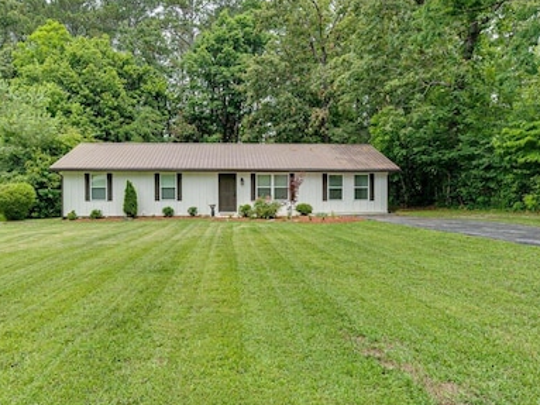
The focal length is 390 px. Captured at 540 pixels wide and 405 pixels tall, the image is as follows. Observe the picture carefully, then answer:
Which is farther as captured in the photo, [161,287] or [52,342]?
[161,287]

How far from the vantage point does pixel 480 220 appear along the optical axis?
12458 millimetres

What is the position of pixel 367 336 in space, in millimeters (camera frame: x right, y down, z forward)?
(809, 1119, 3451)

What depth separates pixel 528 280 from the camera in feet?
17.1

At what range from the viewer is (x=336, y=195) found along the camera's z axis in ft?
55.7

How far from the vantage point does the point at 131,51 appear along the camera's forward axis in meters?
27.5

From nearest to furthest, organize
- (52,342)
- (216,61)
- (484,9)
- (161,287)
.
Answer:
(52,342)
(161,287)
(484,9)
(216,61)

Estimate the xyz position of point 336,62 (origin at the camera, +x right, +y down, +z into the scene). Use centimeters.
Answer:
(333, -715, 1974)

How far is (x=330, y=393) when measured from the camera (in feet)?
8.40

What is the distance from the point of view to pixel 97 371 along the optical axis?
2.77 metres

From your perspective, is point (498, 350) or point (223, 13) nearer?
point (498, 350)

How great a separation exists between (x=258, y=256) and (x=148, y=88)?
2135cm

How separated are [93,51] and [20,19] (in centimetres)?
994

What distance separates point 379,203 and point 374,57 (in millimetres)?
6369

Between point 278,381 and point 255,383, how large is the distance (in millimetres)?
151

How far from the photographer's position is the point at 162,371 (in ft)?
9.17

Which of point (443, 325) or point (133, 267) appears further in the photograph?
point (133, 267)

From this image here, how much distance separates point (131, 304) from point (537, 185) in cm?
1482

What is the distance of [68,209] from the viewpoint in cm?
1546

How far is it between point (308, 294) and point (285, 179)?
1204 centimetres

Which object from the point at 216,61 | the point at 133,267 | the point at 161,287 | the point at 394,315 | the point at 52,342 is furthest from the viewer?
the point at 216,61

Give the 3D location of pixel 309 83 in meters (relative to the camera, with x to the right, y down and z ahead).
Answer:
(2.27, -7.01, 22.78)

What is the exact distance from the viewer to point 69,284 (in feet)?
16.4
